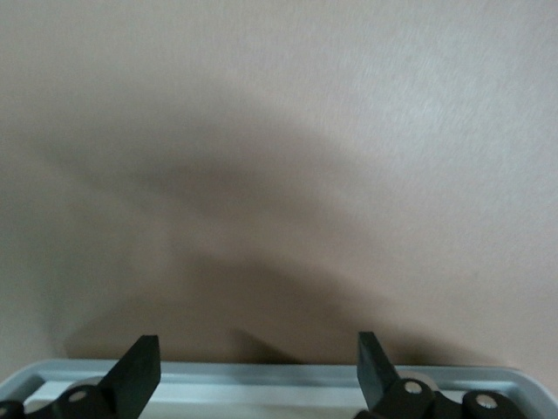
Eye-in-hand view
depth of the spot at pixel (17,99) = 17cm
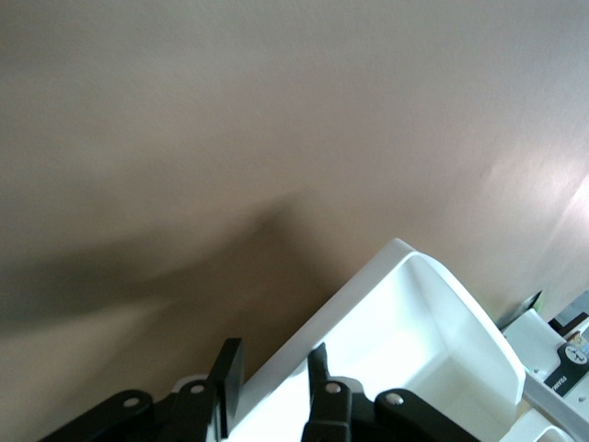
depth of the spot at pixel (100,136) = 14cm
